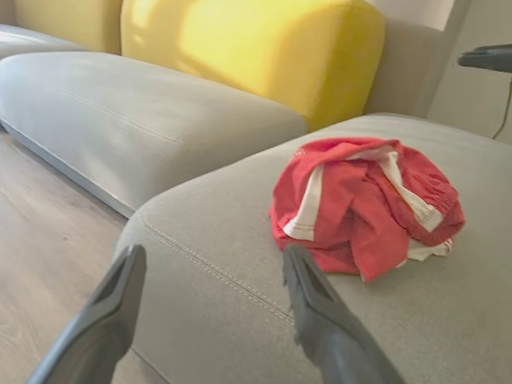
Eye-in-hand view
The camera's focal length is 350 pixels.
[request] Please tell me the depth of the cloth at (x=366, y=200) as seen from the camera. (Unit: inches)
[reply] about 14.7 inches
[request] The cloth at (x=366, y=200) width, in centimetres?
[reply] about 15.9 centimetres
